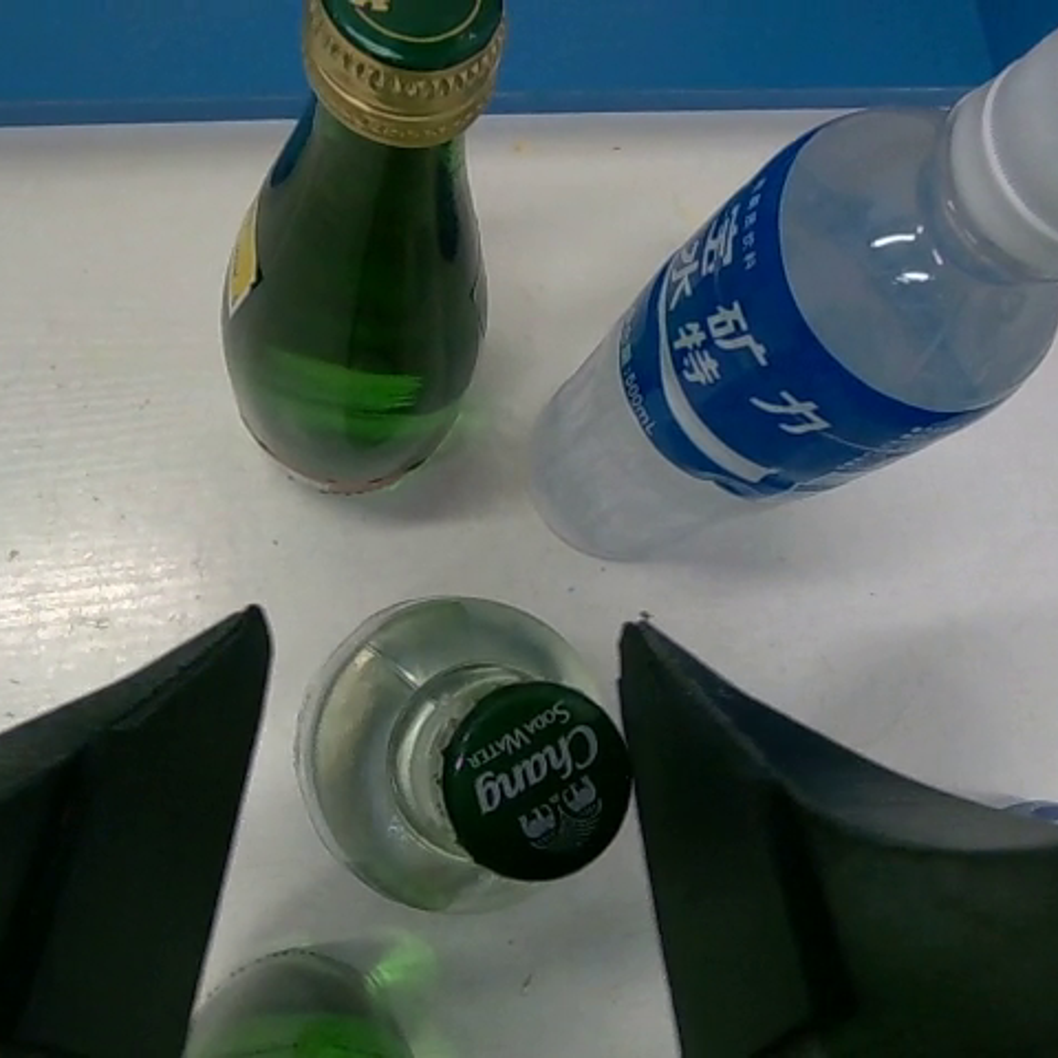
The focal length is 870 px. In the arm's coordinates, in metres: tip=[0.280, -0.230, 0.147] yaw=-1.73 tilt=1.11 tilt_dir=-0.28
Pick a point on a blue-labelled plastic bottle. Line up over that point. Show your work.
Blue-labelled plastic bottle: pixel (810, 331)
Where the gripper would land: (435, 639)
Offset right in the picture: about 0.058 m
Offset up in the picture: about 0.052 m
Picture right, in the arm's axes = (cos(yaw), sin(yaw)) = (cos(-1.73), sin(-1.73)) = (-0.159, -0.987)
Picture up, in the arm's axes = (-sin(yaw), cos(yaw)) = (0.987, -0.159)
Move = offset right * picture right + offset up * picture up = 0.058 * (-0.159, -0.987) + 0.052 * (0.987, -0.159) = (0.042, -0.066) m
Goal = tip + move = (0.280, -0.230) + (0.042, -0.066) = (0.322, -0.296) m
Distance to move = sqrt(0.042^2 + (-0.066)^2) = 0.078 m
Lined up before the move (within 0.02 m)? 0.078 >= 0.02, so no
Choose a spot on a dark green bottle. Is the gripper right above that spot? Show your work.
Dark green bottle: pixel (358, 287)
Where the gripper would land: (435, 639)
Offset right in the picture: about -0.017 m
Offset up in the picture: about 0.066 m
Picture right, in the arm's axes = (cos(yaw), sin(yaw)) = (cos(-1.73), sin(-1.73)) = (-0.159, -0.987)
Picture up, in the arm's axes = (-sin(yaw), cos(yaw)) = (0.987, -0.159)
Move = offset right * picture right + offset up * picture up = -0.017 * (-0.159, -0.987) + 0.066 * (0.987, -0.159) = (0.068, 0.006) m
Goal = tip + move = (0.280, -0.230) + (0.068, 0.006) = (0.348, -0.224) m
Distance to move = sqrt(0.068^2 + 0.006^2) = 0.068 m
Lined up (within 0.02 m)? 0.068 >= 0.02, so no
